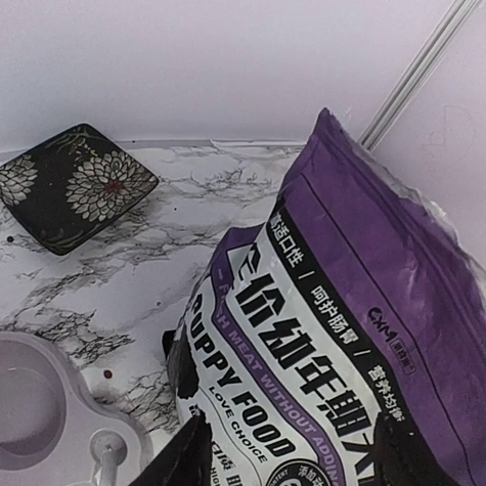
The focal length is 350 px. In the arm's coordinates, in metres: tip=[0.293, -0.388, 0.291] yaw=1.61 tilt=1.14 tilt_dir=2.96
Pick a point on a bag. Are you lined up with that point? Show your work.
Bag: at (340, 357)
Where the gripper would land if it went straight down: (178, 461)
Gap right in the picture ≈ 0.055 m
Gap up in the picture ≈ 0.051 m
Picture right, in the arm's axes = (cos(yaw), sin(yaw)) = (cos(1.61), sin(1.61)) = (-0.039, 0.999)
Picture up, in the arm's axes = (-sin(yaw), cos(yaw)) = (-0.999, -0.039)
Move = gap right × picture right + gap up × picture up = 0.055 × (-0.039, 0.999) + 0.051 × (-0.999, -0.039) = (-0.053, 0.053) m
Target = tip + move = (0.293, -0.388) + (-0.053, 0.053) = (0.240, -0.335) m
Distance to move = √((-0.053)² + 0.053²) = 0.075 m
Lined up (within 0.02 m)? 0.075 ≥ 0.02, so no
